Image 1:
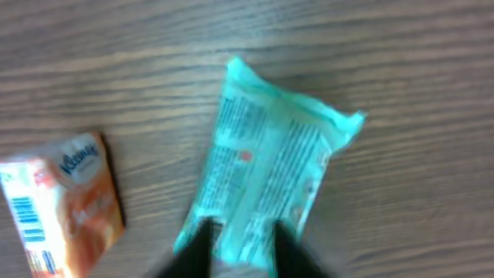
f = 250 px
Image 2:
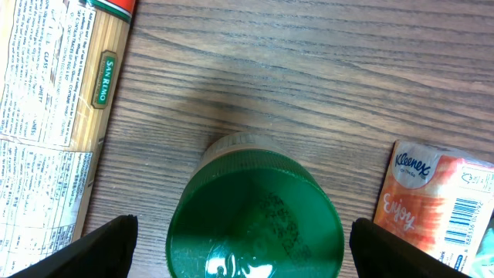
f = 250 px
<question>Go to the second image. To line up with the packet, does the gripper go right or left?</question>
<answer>right</answer>
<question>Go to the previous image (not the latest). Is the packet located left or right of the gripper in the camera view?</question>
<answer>left</answer>
